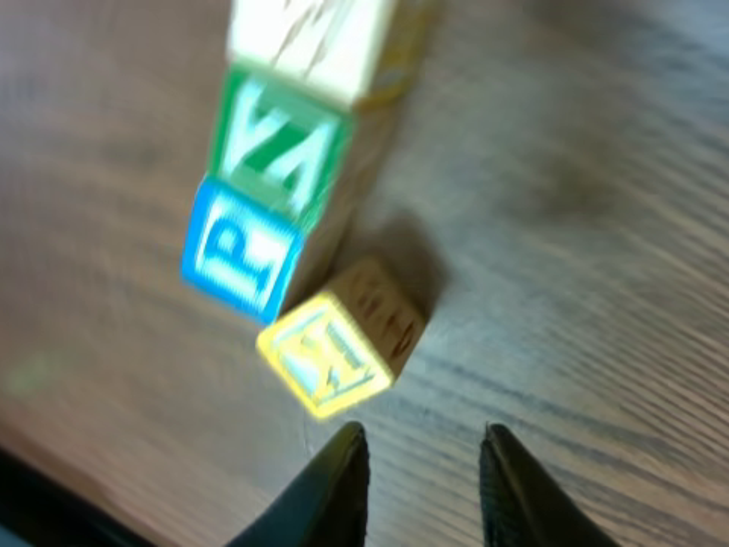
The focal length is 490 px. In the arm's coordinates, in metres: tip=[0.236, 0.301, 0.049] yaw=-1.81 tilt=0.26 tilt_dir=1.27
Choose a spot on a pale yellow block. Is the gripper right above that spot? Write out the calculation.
Pale yellow block: pixel (339, 344)
Where the gripper would land: (471, 315)
Error right in the image ≈ -0.029 m
Error up in the image ≈ 0.003 m
Image right, in the arm's axes = (cos(yaw), sin(yaw)) = (cos(-1.81), sin(-1.81)) = (-0.237, -0.972)
Image up, in the arm's axes = (-sin(yaw), cos(yaw)) = (0.972, -0.237)
Move = error right × image right + error up × image up = -0.029 × (-0.237, -0.972) + 0.003 × (0.972, -0.237) = (0.010, 0.027) m
New position = tip + move = (0.236, 0.301) + (0.010, 0.027) = (0.246, 0.328) m
Distance to move = √(0.010² + 0.027²) = 0.029 m
Lined up (within 0.02 m)? 0.029 ≥ 0.02, so no
